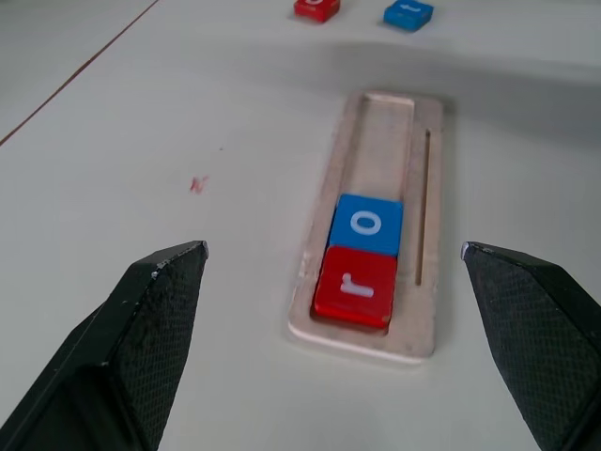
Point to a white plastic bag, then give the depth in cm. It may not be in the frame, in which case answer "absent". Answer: absent
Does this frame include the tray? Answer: Yes.
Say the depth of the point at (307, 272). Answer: Approx. 16.6 cm.
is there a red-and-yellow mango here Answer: No.
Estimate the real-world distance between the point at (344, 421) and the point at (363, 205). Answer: Approx. 9.5 cm.
